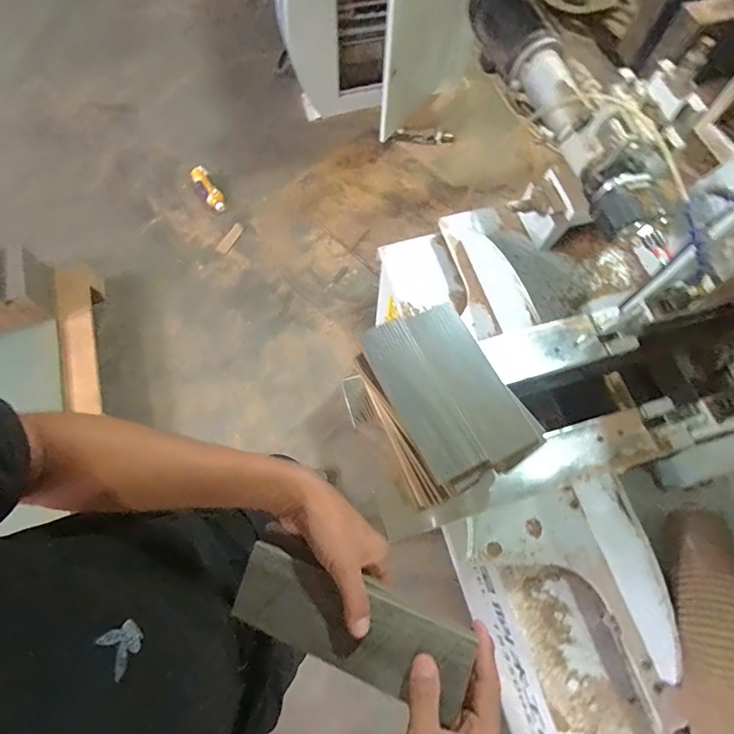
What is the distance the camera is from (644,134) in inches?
30.18

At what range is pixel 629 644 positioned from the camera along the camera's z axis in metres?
0.73

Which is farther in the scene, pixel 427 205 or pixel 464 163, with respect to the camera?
pixel 464 163

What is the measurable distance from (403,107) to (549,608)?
192.3cm

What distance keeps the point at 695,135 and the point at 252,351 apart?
1917 millimetres

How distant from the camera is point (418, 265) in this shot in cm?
108.0

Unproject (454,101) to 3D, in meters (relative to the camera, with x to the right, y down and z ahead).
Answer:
(0.387, -1.171, 1.950)

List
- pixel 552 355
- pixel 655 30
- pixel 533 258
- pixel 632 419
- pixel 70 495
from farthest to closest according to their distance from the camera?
pixel 655 30
pixel 533 258
pixel 552 355
pixel 632 419
pixel 70 495

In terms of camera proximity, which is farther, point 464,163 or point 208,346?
point 464,163

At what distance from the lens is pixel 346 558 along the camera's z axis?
364mm

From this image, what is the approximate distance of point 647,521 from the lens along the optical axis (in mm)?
779

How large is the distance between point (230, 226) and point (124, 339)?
611 millimetres

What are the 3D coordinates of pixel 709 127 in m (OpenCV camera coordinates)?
(1.319, -0.920, 1.709)

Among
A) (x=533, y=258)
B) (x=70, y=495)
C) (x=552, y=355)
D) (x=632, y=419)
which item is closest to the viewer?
(x=70, y=495)

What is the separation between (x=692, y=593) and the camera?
25.73 inches

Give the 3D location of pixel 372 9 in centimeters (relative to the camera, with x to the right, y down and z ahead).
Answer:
(1.7, -127.4, 157.8)

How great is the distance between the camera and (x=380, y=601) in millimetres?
361

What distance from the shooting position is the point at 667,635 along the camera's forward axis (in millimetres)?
680

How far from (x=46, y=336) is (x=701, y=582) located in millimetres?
1883

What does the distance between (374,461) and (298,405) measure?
330mm

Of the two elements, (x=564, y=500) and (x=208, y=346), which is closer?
(x=564, y=500)

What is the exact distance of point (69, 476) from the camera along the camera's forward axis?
33.2 centimetres

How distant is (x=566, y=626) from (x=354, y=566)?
0.63 metres
